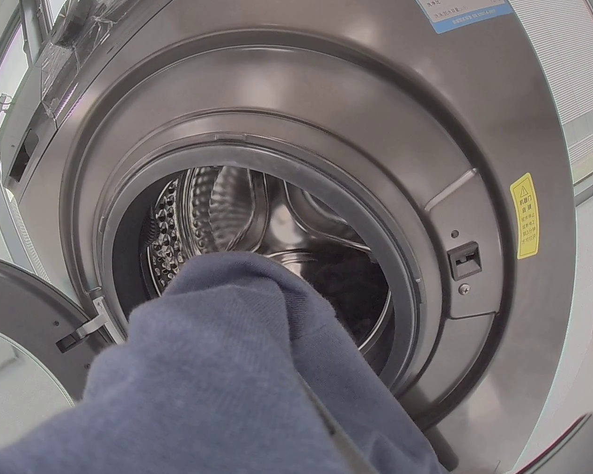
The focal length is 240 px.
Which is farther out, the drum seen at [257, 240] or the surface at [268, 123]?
It would be the drum seen at [257, 240].
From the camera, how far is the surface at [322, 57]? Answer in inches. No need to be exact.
The surface at [322, 57] sits about 5in away.
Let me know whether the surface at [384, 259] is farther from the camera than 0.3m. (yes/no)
No.
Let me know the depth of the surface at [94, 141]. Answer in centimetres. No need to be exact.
About 17cm from the camera.
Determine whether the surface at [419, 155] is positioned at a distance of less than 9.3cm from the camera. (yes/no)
No.
